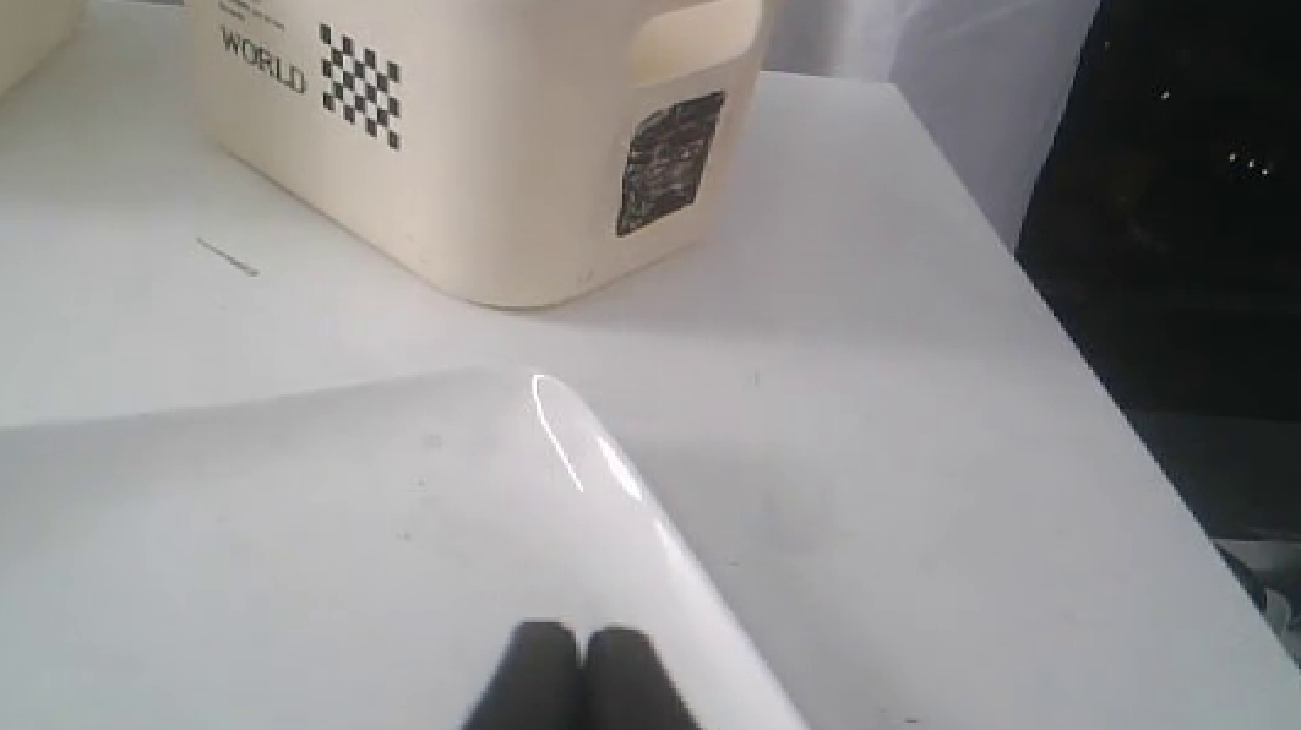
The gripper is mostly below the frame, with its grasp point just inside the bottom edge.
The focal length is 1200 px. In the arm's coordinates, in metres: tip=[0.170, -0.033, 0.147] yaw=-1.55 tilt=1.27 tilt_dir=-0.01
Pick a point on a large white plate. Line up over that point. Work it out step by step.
Large white plate: at (133, 667)
Going straight down, the gripper lands: below the image
Offset right in the image ≈ -0.098 m
Offset up in the image ≈ 0.130 m
Image right, in the arm's axes = (cos(yaw), sin(yaw)) = (cos(-1.55), sin(-1.55)) = (0.021, -1.000)
Image up, in the arm's axes = (-sin(yaw), cos(yaw)) = (1.000, 0.021)
Move = offset right × image right + offset up × image up = -0.098 × (0.021, -1.000) + 0.130 × (1.000, 0.021) = (0.128, 0.101) m
Target = tip + move = (0.170, -0.033) + (0.128, 0.101) = (0.298, 0.068) m
Distance to move = √(0.128² + 0.101²) = 0.163 m
Lined up before moving (within 0.02 m)? 0.163 ≥ 0.02, so no
